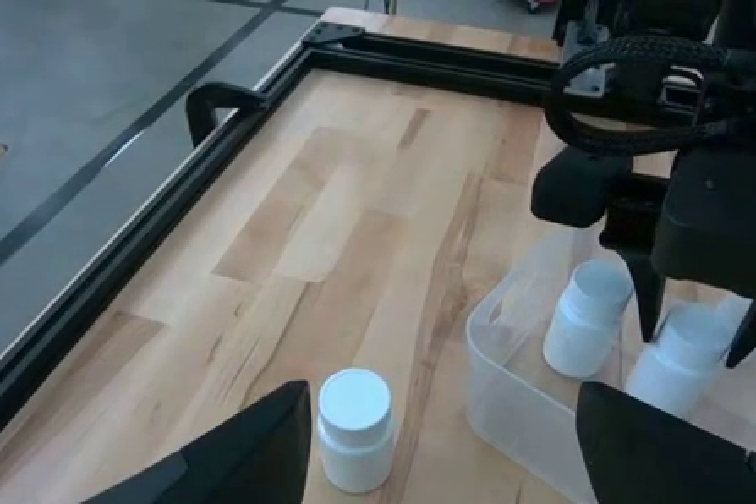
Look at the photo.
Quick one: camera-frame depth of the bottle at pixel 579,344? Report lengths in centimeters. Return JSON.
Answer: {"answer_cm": 35.1}
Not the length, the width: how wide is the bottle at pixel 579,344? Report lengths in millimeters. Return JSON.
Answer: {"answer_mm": 39}
